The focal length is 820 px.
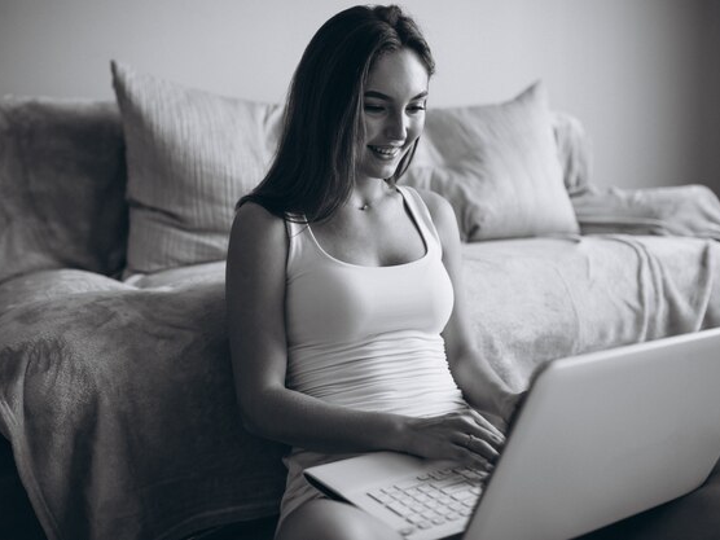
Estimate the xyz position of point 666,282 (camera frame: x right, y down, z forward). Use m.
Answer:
(0.74, 0.03, 1.97)

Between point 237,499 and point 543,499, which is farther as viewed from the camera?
point 237,499

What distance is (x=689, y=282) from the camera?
203 cm

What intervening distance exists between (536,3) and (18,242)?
1989 mm

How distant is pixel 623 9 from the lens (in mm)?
3154

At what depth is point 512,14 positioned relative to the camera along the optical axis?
287cm

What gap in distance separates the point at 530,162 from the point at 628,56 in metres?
1.19

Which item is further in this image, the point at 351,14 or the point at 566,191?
the point at 566,191

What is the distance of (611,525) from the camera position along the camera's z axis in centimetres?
87

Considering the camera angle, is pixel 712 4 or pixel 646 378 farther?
pixel 712 4

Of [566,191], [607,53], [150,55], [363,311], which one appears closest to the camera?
[363,311]

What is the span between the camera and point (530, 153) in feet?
7.61

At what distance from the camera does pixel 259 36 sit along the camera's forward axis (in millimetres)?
2372

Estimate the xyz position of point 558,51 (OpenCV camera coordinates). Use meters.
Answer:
(0.73, -0.81, 3.02)

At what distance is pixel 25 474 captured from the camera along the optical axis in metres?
1.09

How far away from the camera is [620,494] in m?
0.76

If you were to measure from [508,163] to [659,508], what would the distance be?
4.95 ft

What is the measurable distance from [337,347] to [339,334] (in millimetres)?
22

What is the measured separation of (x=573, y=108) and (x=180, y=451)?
2.36m

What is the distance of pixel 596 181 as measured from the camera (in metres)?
3.22

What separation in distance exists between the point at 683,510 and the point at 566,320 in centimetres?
92

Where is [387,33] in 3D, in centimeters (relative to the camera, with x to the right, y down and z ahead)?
(4, -32, 109)

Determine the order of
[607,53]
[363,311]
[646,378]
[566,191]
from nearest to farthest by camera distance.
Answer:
[646,378], [363,311], [566,191], [607,53]
